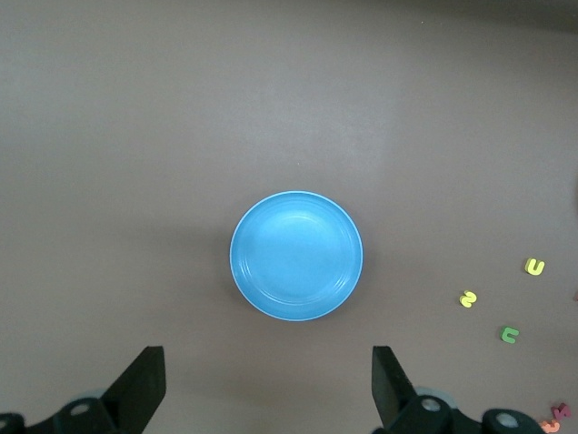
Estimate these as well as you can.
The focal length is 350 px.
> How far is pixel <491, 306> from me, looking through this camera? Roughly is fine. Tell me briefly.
Looks like 0.56 m.
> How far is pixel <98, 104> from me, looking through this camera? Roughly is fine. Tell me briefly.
Looks like 0.52 m.
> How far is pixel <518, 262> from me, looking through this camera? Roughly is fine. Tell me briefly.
Looks like 0.55 m.
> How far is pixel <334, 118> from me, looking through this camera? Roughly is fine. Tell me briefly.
Looks like 0.52 m.
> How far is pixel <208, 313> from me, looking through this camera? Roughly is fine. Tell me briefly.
Looks like 0.56 m.
